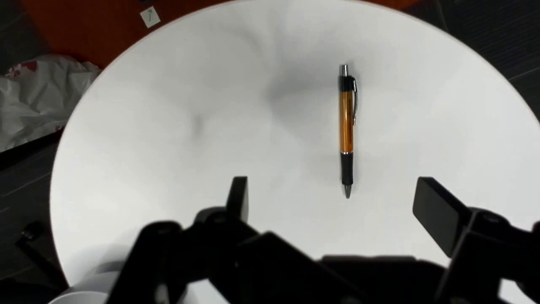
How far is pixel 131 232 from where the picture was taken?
379mm

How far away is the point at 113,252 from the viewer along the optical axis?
0.392 meters

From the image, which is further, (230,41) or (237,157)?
(237,157)

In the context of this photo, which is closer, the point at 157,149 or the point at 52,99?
the point at 157,149

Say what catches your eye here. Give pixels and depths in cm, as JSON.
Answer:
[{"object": "pen", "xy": [346, 122], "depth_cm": 32.4}, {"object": "white table", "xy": [143, 144], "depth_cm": 33.8}]

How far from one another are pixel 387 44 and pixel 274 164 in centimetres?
16.5

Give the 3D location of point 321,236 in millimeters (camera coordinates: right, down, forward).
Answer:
(57, 97, 359)

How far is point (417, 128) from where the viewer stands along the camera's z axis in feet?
1.079

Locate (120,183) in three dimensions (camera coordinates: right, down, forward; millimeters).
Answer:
(-175, 35, 356)

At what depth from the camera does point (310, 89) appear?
1.044 feet

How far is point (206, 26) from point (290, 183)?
0.181m

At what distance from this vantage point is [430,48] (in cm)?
30.4

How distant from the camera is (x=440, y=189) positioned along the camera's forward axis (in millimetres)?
140

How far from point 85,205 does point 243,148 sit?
20.7 centimetres

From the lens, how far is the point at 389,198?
343 mm

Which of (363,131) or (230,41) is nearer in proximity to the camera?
(230,41)

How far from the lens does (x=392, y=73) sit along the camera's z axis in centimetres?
31.4

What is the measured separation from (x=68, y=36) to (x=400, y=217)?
3.924 feet
